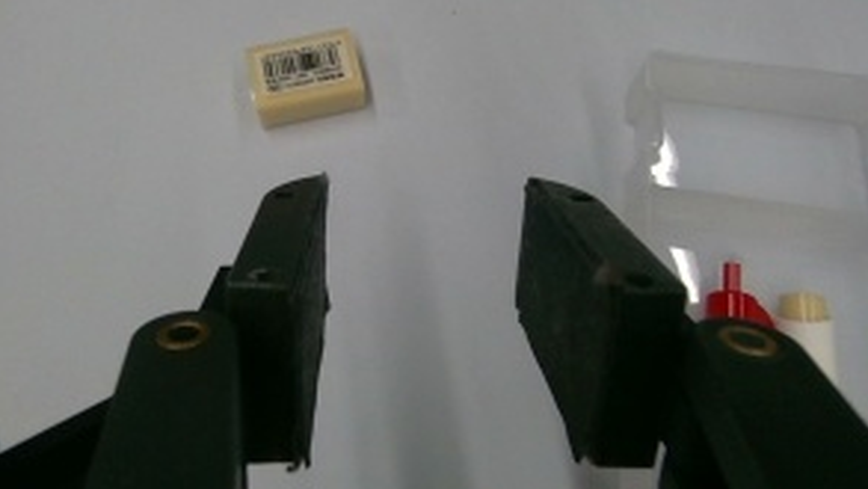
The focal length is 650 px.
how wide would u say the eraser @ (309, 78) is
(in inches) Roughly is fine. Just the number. 1
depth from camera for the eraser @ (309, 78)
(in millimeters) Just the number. 188
